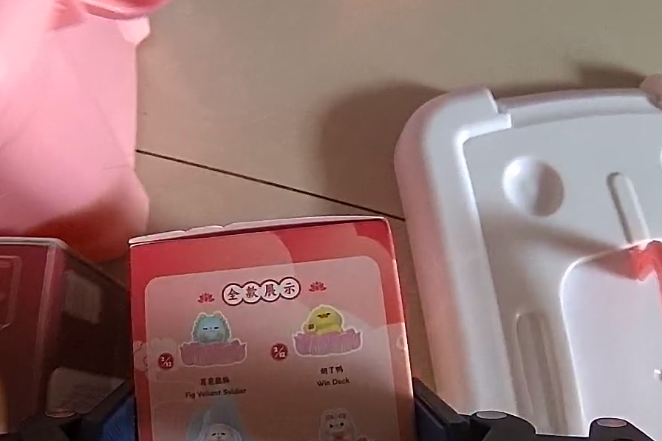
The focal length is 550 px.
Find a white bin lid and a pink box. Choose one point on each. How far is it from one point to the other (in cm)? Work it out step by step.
White bin lid: pixel (600, 266), depth ≈ 20.3 cm
Pink box: pixel (272, 360), depth ≈ 11.8 cm
Difference across the image ≈ 13.8 cm
Depth difference = 20.3 − 11.8 = 8.5 cm
Total distance = √(difference across the image² + depth difference²) = √(13.8² + 8.5²) = 16.2 cm
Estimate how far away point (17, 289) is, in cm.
15.0
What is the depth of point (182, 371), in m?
0.12
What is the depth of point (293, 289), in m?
0.12
